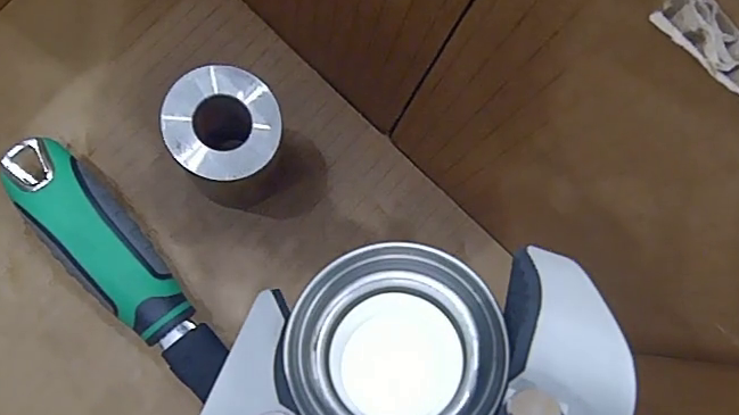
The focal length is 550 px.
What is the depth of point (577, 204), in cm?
17.3
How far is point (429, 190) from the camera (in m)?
0.241
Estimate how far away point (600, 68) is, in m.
0.120
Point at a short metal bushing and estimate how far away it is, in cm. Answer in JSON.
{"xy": [221, 123], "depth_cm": 18.9}
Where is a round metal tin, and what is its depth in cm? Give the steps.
Position in the image: (393, 356)
Edge pixels: (284, 355), (508, 355)
Apparent size = 508 − 284 = 224 px
True size ≈ 3.8 cm
Distance = focal length × true size ÷ apparent size = 550 × 3.8 ÷ 224 = 9.3 cm
